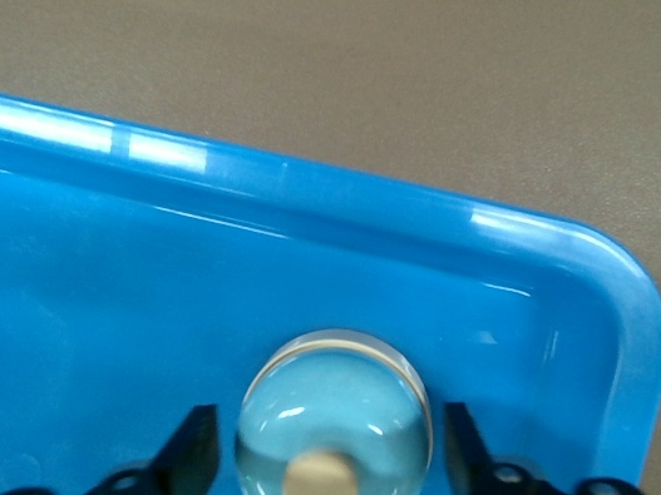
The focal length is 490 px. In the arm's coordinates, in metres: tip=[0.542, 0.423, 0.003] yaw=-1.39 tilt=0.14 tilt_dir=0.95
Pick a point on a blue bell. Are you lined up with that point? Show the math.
Blue bell: at (333, 424)
Spot straight below the gripper: (329, 420)
Error right in the image ≈ 0.006 m
Error up in the image ≈ 0.011 m
Image right, in the arm's axes = (cos(yaw), sin(yaw)) = (cos(-1.39), sin(-1.39)) = (0.180, -0.984)
Image up, in the arm's axes = (-sin(yaw), cos(yaw)) = (0.984, 0.180)
Move = error right · image right + error up · image up = 0.006 · (0.180, -0.984) + 0.011 · (0.984, 0.180) = (0.012, -0.004) m
Goal = tip + move = (0.542, 0.423) + (0.012, -0.004) = (0.554, 0.419) m
Distance to move = √(0.012² + (-0.004)²) = 0.013 m
Lined up (within 0.02 m)? 0.013 < 0.02, so yes
